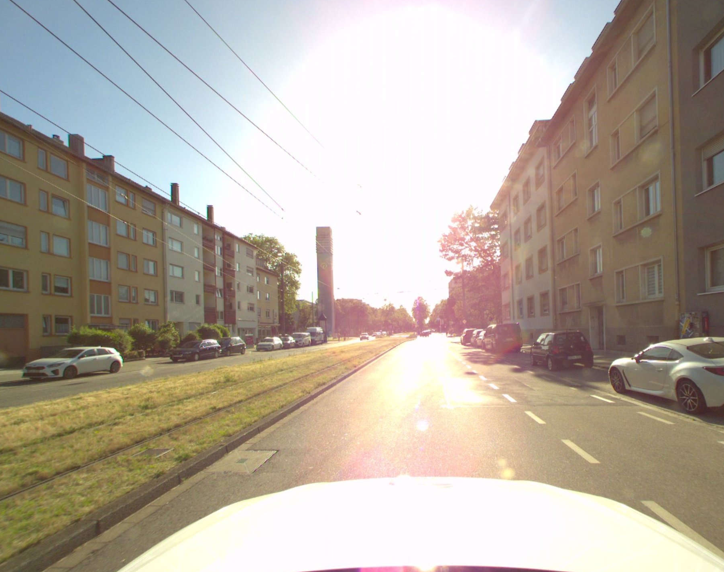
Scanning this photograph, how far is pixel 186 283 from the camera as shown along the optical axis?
46.8 meters

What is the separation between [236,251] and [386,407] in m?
55.2

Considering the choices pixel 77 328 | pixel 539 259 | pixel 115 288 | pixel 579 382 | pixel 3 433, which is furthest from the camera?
pixel 115 288

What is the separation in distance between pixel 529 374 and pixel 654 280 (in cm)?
660

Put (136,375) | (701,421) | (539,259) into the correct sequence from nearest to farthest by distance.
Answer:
(701,421)
(136,375)
(539,259)

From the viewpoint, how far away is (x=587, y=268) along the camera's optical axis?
64.4 ft

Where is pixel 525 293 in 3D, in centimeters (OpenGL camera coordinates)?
(1410, -62, -3178)

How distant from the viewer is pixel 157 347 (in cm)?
4104

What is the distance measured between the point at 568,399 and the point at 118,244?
129 ft

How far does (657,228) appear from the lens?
44.4 ft

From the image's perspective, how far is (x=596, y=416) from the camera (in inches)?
250

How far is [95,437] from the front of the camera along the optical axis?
5841 mm

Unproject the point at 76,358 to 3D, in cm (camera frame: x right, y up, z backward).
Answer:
(-1362, -361, -2085)

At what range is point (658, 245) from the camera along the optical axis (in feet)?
44.1

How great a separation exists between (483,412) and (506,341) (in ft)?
60.2

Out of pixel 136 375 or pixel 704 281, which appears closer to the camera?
pixel 704 281

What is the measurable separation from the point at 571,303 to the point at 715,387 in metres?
17.8

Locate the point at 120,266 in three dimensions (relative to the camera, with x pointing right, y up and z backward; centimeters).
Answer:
(-2061, 138, -3769)

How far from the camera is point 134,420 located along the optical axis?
271 inches

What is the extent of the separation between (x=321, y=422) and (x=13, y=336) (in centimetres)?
3022

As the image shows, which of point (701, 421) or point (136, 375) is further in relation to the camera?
point (136, 375)

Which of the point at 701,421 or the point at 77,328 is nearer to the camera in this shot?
the point at 701,421

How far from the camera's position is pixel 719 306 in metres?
10.2
